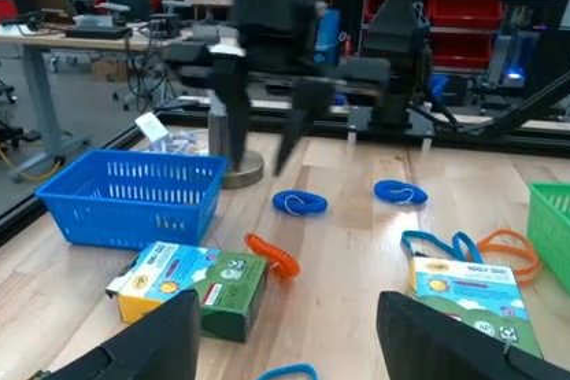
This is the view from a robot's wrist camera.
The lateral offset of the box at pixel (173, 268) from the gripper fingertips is 7.1 centimeters left.
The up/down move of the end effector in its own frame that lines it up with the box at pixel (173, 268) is 8.4 centimeters down.
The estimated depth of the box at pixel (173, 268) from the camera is 34.3 centimeters.
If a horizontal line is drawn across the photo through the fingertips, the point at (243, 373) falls below it.
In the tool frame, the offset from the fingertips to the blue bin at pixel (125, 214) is 11.9 centimeters left, 5.6 centimeters down and 26.6 centimeters forward.
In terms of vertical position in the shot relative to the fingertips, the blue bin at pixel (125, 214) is further up.
